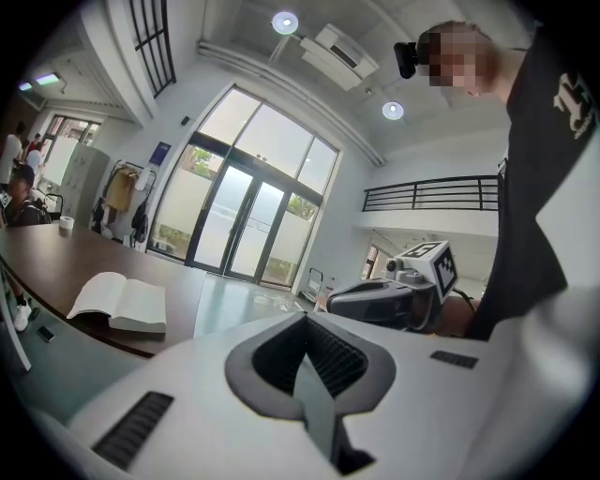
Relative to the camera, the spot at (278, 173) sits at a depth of 323 centimetres.
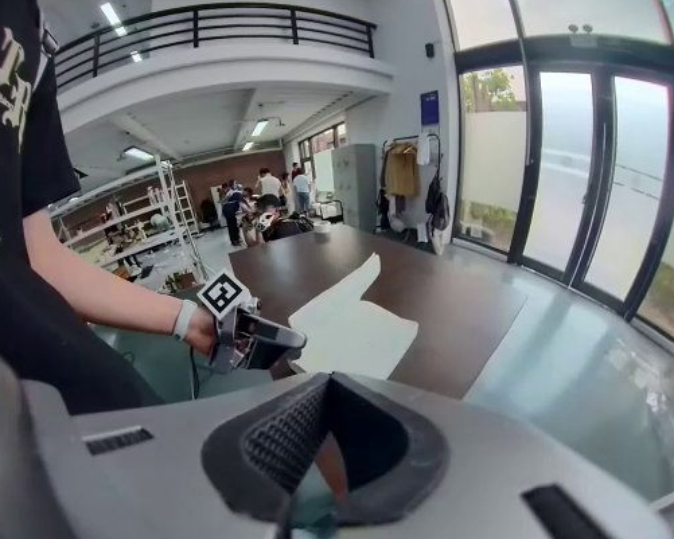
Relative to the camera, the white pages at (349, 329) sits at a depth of 46 centimetres.
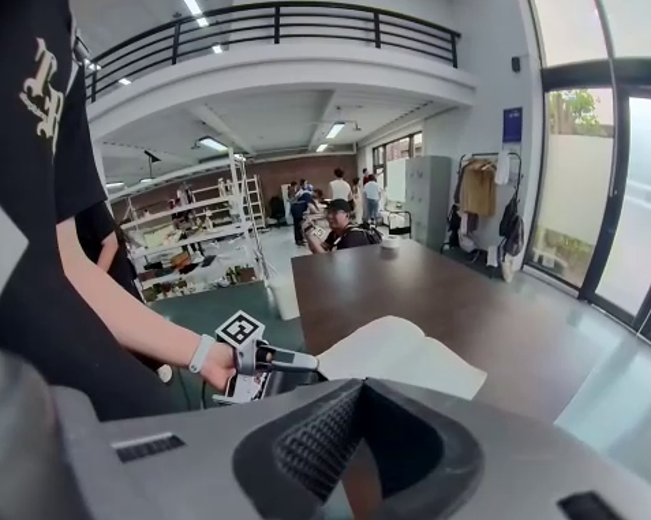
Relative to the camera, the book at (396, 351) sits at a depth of 42 centimetres.
